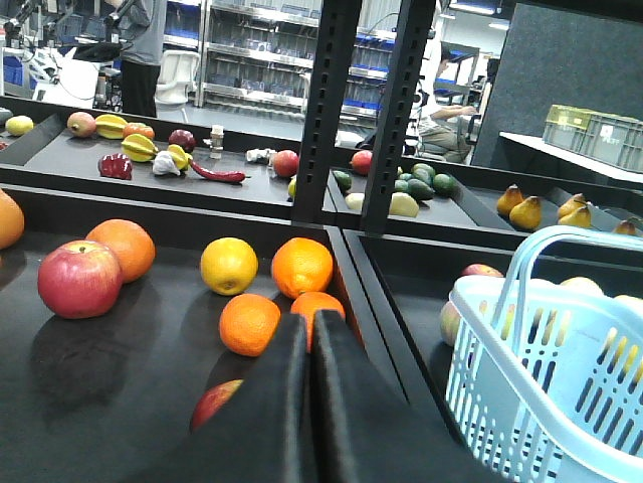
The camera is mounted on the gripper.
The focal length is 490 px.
> Camera-wise, point (497, 153) or point (212, 270), which is closer? Return JSON.
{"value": "point (212, 270)"}
> Please compute the straight-line distance between point (497, 153) and point (246, 154). Report lengths in meters. Return JSON.
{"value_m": 2.242}
> What's the camera depth reading for point (246, 154) (meters)? Return JSON.
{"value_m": 1.537}
> the depth at point (407, 167) (meters)? Return JSON.
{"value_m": 1.652}
